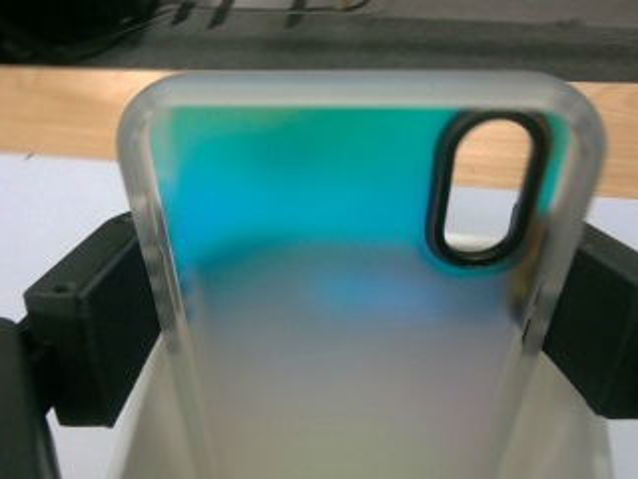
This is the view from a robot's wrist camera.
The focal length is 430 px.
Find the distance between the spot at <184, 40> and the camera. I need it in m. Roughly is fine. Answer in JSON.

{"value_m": 1.37}

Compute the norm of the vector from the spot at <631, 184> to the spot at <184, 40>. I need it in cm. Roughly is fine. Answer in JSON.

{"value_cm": 141}

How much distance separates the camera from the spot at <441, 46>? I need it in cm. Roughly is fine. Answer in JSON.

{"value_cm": 124}

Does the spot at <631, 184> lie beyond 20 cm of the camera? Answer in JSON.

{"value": true}

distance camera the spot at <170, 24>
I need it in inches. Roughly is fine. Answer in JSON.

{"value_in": 56}

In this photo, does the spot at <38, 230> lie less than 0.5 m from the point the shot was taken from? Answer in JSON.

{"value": true}

